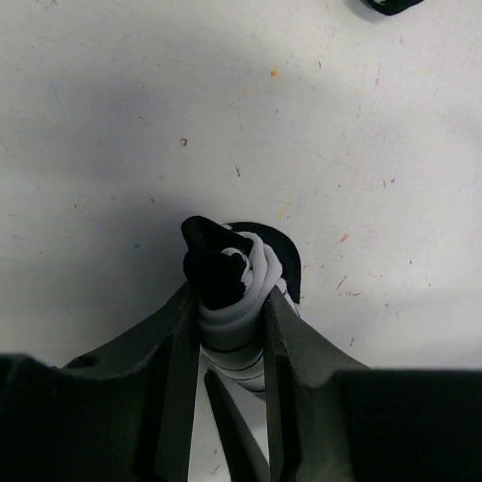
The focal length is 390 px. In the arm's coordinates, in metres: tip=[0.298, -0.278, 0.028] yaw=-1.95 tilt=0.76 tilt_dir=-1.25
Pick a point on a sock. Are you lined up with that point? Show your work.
Sock: pixel (236, 261)
Where the gripper would land if it went straight down: (209, 271)
Gap right in the image ≈ -0.008 m (measured in the arm's xy plane; from this camera angle, the point appears right of the landing spot)
Gap up in the image ≈ 0.020 m
Image right, in the arm's axes = (cos(yaw), sin(yaw)) = (cos(-1.95), sin(-1.95)) = (-0.370, -0.929)
Image up, in the arm's axes = (-sin(yaw), cos(yaw)) = (0.929, -0.370)
Move = gap right * image right + gap up * image up = -0.008 * (-0.370, -0.929) + 0.020 * (0.929, -0.370) = (0.022, 0.000) m
Goal = tip + move = (0.298, -0.278) + (0.022, 0.000) = (0.320, -0.278) m
Length of the move = sqrt(0.022^2 + 0.000^2) = 0.022 m
Lined up (within 0.02 m)? 0.022 >= 0.02, so no
